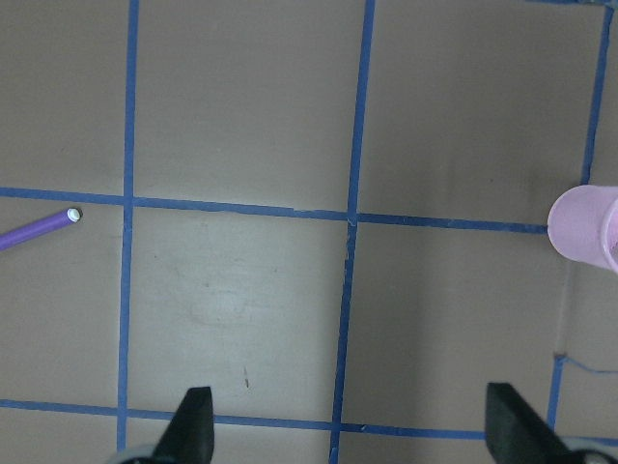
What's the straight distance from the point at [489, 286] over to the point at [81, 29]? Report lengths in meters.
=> ~0.507 meters
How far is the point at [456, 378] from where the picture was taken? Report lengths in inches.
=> ~19.9 inches
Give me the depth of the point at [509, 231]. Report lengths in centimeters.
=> ~48.3 centimeters
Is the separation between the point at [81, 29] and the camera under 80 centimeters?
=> yes
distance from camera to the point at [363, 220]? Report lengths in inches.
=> ~19.0 inches
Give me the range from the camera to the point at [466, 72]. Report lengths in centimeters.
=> ~46.1 centimeters
